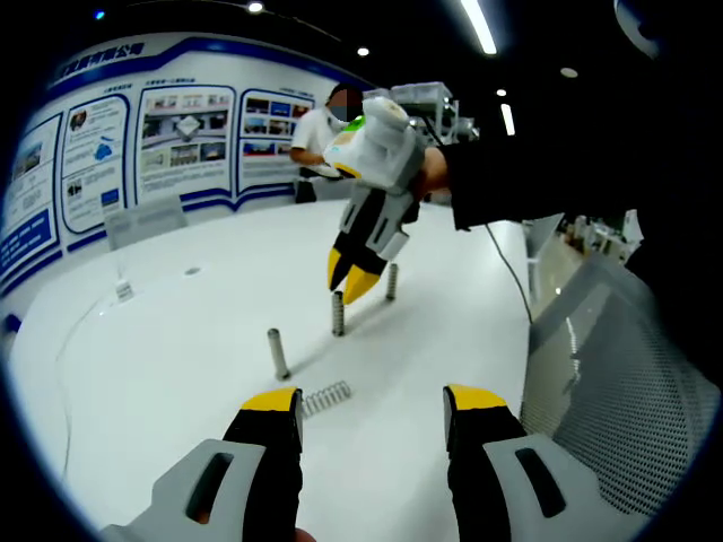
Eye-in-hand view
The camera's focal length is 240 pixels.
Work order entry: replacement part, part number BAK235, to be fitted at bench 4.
Determine whether the surface at (409, 260) or the surface at (297, 320) is closer to the camera. Answer in JSON.
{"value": "surface at (297, 320)"}
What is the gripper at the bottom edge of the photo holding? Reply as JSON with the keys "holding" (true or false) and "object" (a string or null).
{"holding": false, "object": null}
Range to the surface at (471, 338) in millimetres? Answer in JSON.
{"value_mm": 294}
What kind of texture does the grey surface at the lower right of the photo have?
A fine mesh of small holes
Is the surface at (379, 442) nearer the camera than the fitted spring located at (337, 316), or is it the reverse? Answer in JSON.
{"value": "surface at (379, 442)"}
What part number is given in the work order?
The part number is BAK235.
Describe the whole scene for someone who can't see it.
A white table carries a few small metal parts, some standing upright and one coil lying on its side. A hand-held gripper with yellow tips reaches in from the right, and another pair of yellow-tipped jaws shows at the bottom. Behind the table, a person in a white top stands near a wall of blue and white display panels.
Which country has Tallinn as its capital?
Tallinn is the capital of Estonia.
